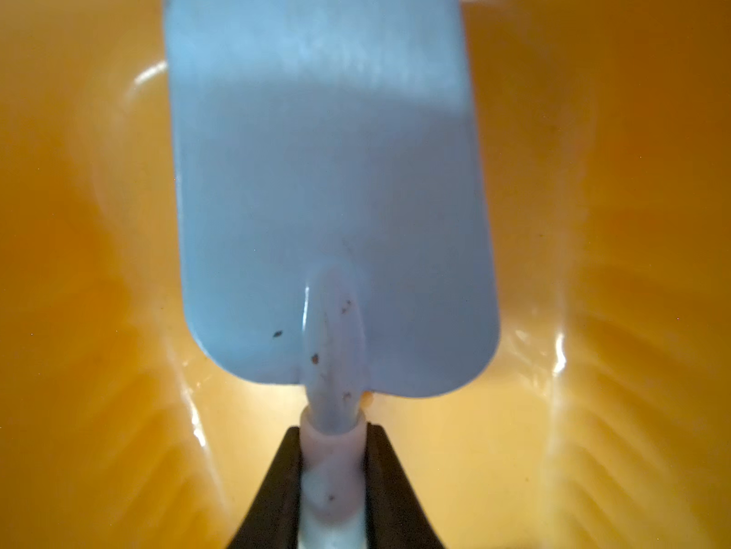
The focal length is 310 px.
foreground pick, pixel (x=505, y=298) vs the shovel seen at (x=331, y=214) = The shovel seen at (x=331, y=214).
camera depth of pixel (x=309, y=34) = 6.5 cm.
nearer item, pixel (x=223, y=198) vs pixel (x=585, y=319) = Pixel (x=223, y=198).
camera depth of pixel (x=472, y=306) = 7.7 cm.
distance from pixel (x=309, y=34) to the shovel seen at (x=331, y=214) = 3.6 cm.
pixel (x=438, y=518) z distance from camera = 13.0 cm.
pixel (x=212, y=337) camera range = 6.9 cm.
